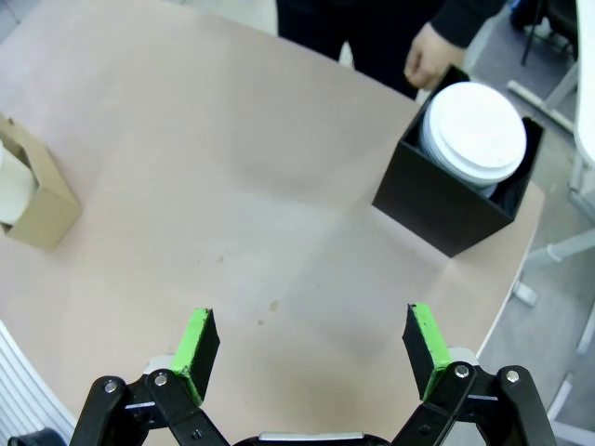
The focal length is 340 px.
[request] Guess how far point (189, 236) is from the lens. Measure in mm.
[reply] The camera sees point (189, 236) at a depth of 379 mm.
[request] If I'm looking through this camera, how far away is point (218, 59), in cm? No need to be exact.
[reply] Relative to the camera, point (218, 59) sits at a depth of 45 cm.
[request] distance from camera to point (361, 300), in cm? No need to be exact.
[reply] The camera is separated from point (361, 300) by 35 cm.
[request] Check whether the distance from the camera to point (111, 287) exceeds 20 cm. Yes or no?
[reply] Yes
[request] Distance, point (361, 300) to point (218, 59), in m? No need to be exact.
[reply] distance from point (361, 300) to point (218, 59) is roughly 0.39 m
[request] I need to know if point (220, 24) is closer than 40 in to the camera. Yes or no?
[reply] Yes
